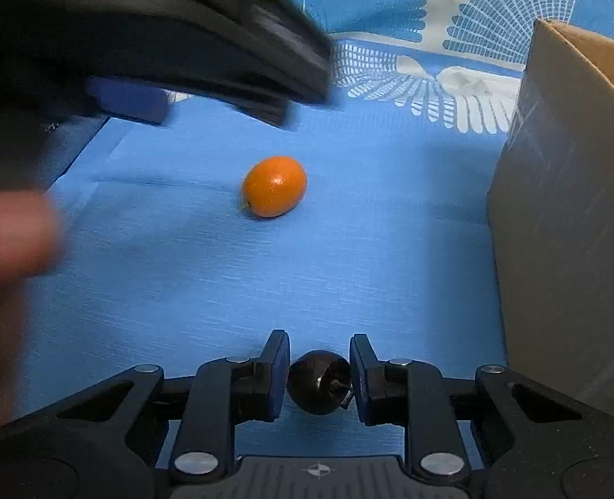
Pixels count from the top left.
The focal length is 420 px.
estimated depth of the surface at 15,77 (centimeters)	6.4
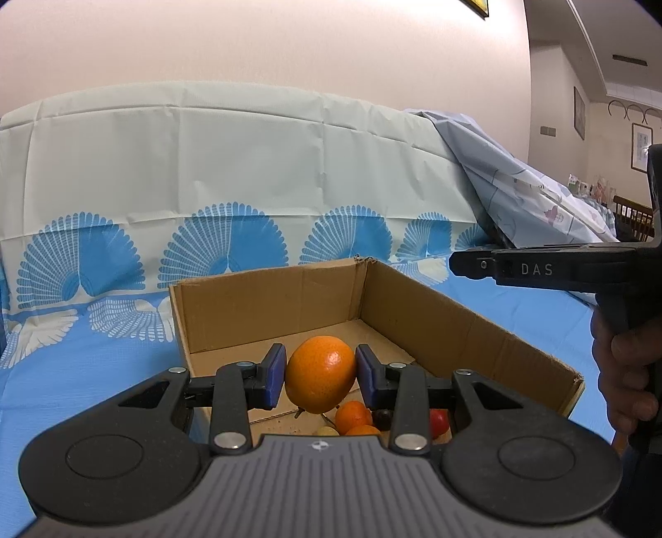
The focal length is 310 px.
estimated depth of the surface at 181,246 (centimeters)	53.4
